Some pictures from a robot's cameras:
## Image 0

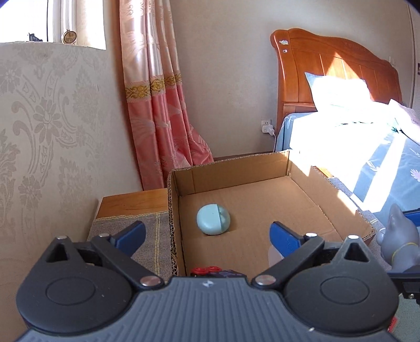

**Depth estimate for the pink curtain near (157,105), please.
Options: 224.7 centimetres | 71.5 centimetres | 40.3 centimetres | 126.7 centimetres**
71.5 centimetres

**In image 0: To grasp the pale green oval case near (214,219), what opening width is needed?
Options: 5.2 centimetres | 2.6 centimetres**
5.2 centimetres

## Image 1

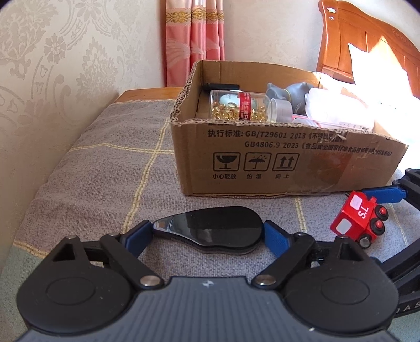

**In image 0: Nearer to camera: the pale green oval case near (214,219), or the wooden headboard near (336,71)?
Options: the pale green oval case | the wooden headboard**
the pale green oval case

